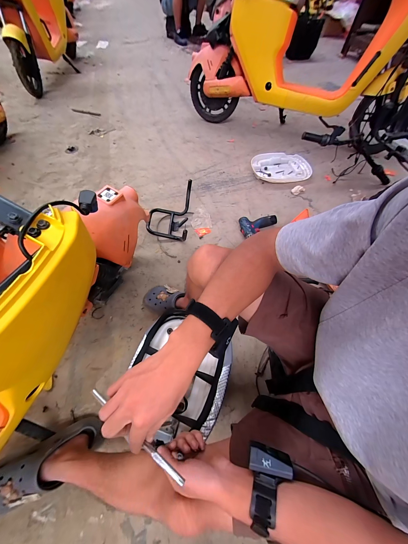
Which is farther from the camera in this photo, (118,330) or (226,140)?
(226,140)

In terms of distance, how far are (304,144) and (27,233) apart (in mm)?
1693

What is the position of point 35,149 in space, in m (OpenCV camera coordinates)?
(-1.109, -0.802, 1.316)

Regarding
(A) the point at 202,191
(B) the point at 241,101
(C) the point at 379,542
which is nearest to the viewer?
(C) the point at 379,542

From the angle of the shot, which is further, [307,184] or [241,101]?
[241,101]

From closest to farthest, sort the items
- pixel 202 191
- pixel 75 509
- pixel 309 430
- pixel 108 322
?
pixel 309 430 → pixel 75 509 → pixel 108 322 → pixel 202 191

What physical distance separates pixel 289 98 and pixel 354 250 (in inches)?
58.31

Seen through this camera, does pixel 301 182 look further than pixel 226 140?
No

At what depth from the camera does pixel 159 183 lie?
115.9 cm

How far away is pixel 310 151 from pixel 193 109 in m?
0.95

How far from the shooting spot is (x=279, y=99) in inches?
49.78

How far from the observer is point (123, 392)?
251 mm

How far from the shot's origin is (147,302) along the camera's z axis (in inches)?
29.28

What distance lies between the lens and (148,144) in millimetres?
1339

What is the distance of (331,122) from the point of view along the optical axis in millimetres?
1686

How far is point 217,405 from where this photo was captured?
19.77 inches

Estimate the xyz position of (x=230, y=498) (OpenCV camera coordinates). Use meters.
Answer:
(0.040, 0.336, 0.297)

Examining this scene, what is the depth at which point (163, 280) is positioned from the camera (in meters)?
0.84

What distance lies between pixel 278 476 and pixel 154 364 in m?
0.27

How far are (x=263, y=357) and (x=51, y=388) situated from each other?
0.70 m

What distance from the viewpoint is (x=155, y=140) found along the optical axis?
136.3cm

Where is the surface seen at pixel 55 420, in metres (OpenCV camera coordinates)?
(-0.440, 0.440, 0.591)

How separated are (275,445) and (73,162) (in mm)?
1631
